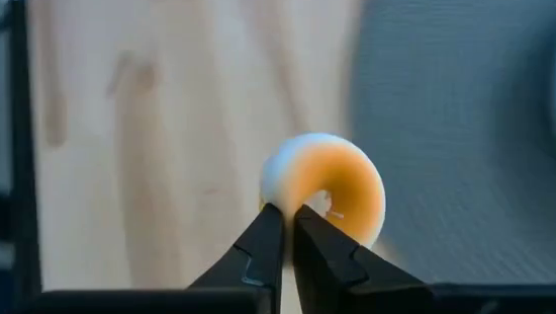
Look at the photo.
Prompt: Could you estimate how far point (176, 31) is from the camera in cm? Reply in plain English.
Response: About 20.9 cm from the camera.

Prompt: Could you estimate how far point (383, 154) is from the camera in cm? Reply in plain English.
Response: About 18.1 cm from the camera.

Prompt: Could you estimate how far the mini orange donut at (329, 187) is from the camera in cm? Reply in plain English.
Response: About 10.7 cm from the camera.

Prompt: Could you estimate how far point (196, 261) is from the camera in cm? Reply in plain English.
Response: About 18.1 cm from the camera.

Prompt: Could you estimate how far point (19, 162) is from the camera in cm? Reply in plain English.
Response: About 20.3 cm from the camera.

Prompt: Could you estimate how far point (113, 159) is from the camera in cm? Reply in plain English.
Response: About 19.8 cm from the camera.

